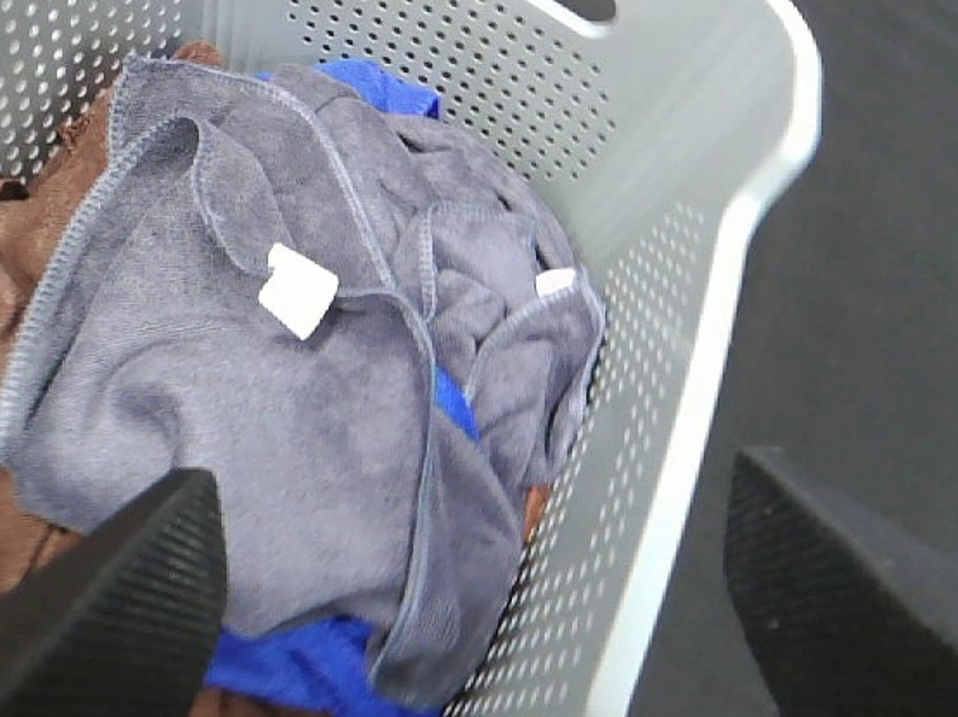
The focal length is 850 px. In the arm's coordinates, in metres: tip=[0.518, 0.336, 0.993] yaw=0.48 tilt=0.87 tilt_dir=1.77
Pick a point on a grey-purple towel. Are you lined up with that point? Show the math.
Grey-purple towel: pixel (263, 387)
Going straight down, the gripper lands at: (278, 626)
Gap right in the image ~ -0.012 m
Gap up in the image ~ 0.081 m
Image right, in the arm's axes = (cos(yaw), sin(yaw)) = (cos(0.48), sin(0.48)) = (0.887, 0.462)
Image up, in the arm's axes = (-sin(yaw), cos(yaw)) = (-0.462, 0.887)
Move = gap right * image right + gap up * image up = -0.012 * (0.887, 0.462) + 0.081 * (-0.462, 0.887) = (-0.048, 0.066) m
Target = tip + move = (0.518, 0.336) + (-0.048, 0.066) = (0.470, 0.402) m
Distance to move = sqrt((-0.048)**2 + 0.066**2) = 0.082 m
Lined up (within 0.02 m)? 0.082 >= 0.02, so no
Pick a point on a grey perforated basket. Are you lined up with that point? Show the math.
Grey perforated basket: pixel (728, 142)
Going straight down, the gripper lands at: (278, 626)
Gap right in the image ~ 0.152 m
Gap up in the image ~ 0.184 m
Image right, in the arm's axes = (cos(yaw), sin(yaw)) = (cos(0.48), sin(0.48)) = (0.887, 0.462)
Image up, in the arm's axes = (-sin(yaw), cos(yaw)) = (-0.462, 0.887)
Move = gap right * image right + gap up * image up = 0.152 * (0.887, 0.462) + 0.184 * (-0.462, 0.887) = (0.050, 0.233) m
Target = tip + move = (0.518, 0.336) + (0.050, 0.233) = (0.568, 0.569) m
Distance to move = sqrt(0.050**2 + 0.233**2) = 0.238 m
Lined up (within 0.02 m)? 0.238 >= 0.02, so no
